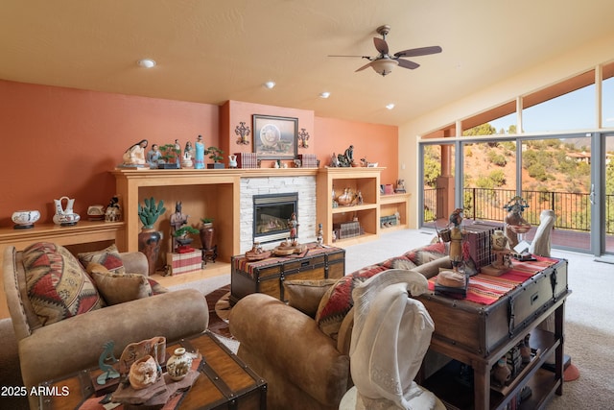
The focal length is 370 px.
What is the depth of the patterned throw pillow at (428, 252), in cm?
244.6
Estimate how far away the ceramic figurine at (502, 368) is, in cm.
185.4
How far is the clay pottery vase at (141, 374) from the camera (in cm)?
139.1
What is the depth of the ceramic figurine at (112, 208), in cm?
450.6
